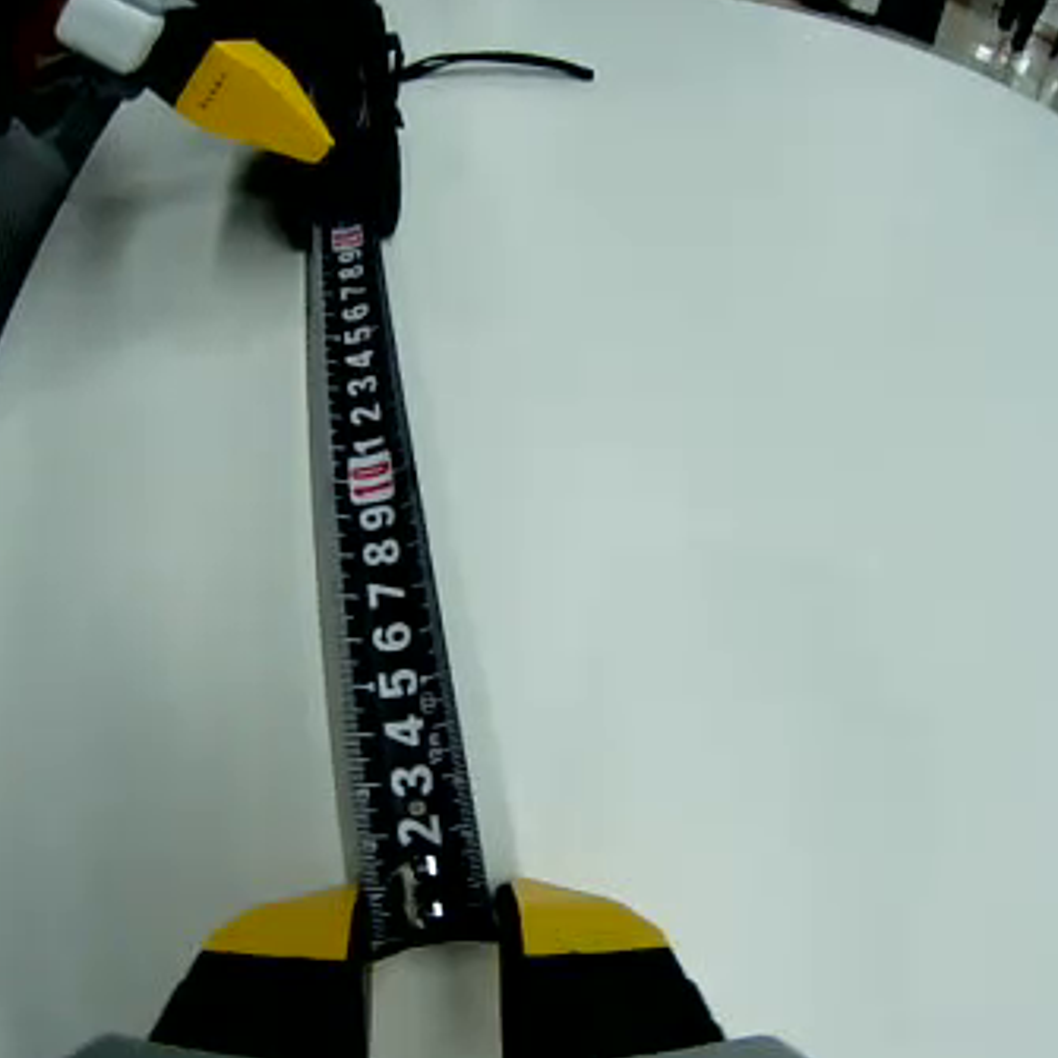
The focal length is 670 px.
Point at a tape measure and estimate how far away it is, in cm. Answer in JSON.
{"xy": [405, 784], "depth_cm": 12.3}
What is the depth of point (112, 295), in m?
0.216
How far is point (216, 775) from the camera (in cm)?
14.2
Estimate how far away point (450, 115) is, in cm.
26.4
